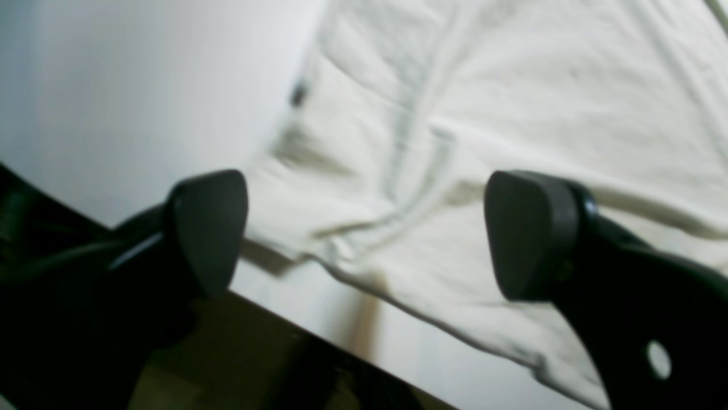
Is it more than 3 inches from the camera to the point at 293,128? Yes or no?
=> yes
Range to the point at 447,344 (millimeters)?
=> 200 millimeters
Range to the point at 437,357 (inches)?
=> 7.8 inches
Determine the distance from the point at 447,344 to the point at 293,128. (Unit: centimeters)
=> 16.6 centimeters
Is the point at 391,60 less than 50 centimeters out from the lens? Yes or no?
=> yes
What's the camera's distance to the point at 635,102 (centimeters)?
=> 24.1 centimeters
